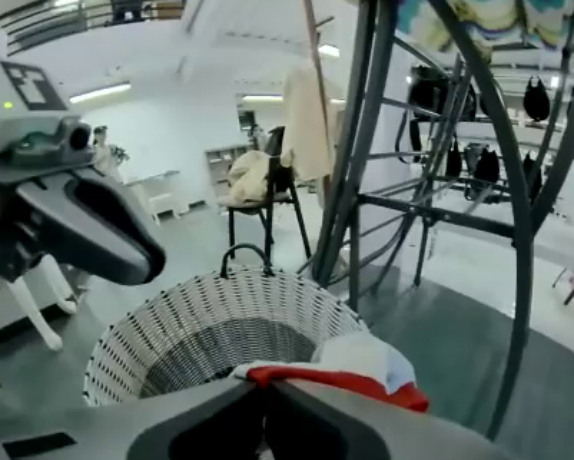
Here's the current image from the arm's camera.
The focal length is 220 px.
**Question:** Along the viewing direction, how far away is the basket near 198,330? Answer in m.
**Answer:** Approximately 0.463 m.

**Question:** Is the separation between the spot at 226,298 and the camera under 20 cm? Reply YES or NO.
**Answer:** NO

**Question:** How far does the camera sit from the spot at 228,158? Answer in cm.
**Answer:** Close to 429.6 cm.

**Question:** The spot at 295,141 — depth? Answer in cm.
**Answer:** About 84.2 cm.

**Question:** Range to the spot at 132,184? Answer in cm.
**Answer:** The spot at 132,184 sits about 294.6 cm away.

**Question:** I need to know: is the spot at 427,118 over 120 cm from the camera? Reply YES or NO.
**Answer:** NO

